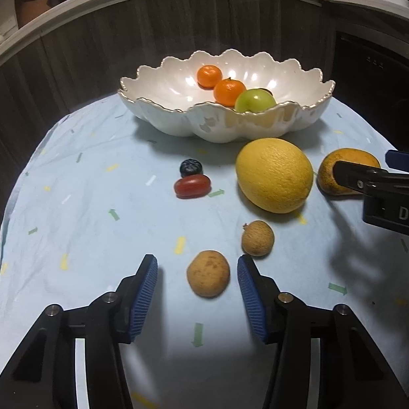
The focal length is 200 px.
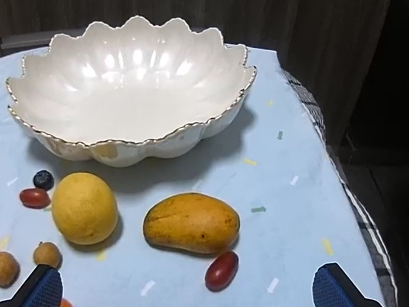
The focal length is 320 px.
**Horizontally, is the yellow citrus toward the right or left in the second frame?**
left

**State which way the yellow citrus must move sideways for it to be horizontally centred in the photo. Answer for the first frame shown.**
left

